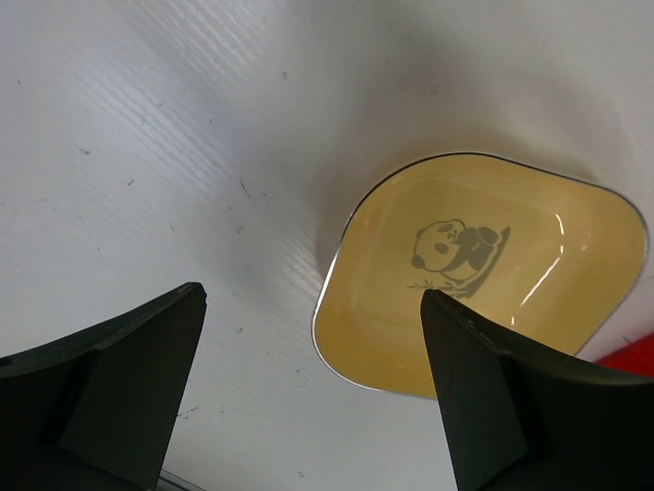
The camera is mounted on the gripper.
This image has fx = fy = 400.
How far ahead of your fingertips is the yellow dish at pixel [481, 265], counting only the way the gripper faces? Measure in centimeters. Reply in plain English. The approach-axis offset between the TCP and the yellow dish at pixel [481, 265] is 5.3 centimeters.
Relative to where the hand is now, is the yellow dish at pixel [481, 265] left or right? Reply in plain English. Relative to the gripper, the yellow dish at pixel [481, 265] is on the right.
